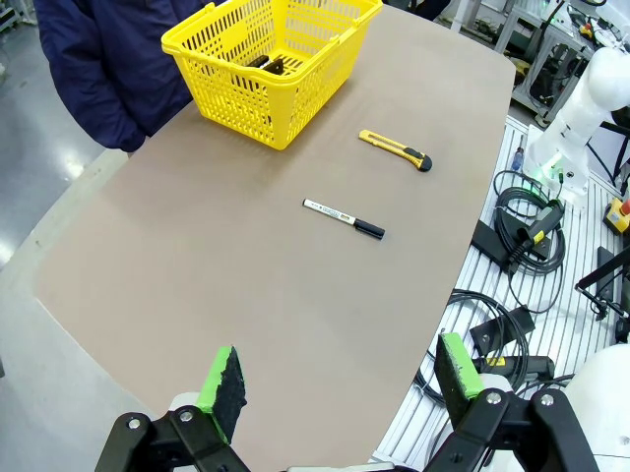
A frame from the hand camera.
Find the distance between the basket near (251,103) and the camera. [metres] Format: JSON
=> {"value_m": 0.511}
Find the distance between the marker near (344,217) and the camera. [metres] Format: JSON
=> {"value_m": 0.554}
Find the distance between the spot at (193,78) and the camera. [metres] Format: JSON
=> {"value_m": 0.521}
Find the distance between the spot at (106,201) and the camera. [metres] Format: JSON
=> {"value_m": 0.544}
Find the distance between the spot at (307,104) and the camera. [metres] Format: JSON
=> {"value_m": 0.572}
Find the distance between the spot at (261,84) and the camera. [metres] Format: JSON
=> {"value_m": 0.438}
